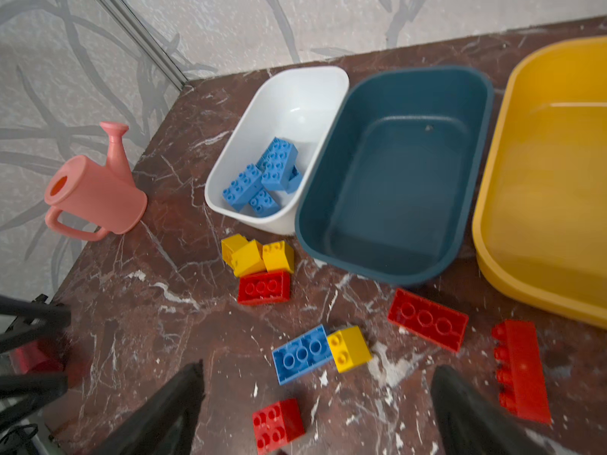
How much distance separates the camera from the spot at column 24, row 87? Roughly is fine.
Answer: 0.53 meters
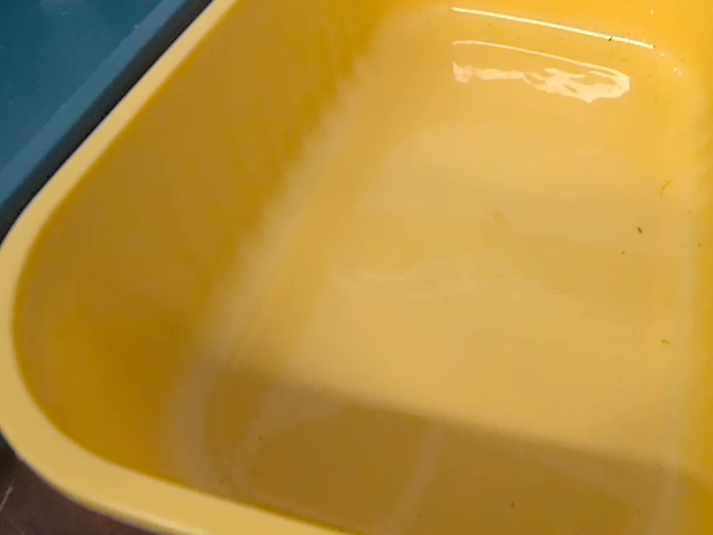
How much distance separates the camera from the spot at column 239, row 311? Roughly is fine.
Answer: 0.21 meters
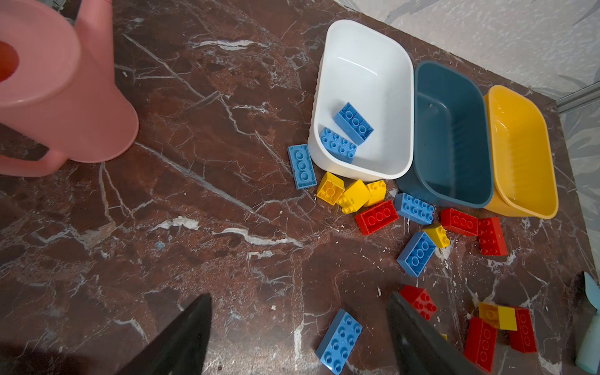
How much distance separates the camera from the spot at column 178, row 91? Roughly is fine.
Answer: 0.31 meters
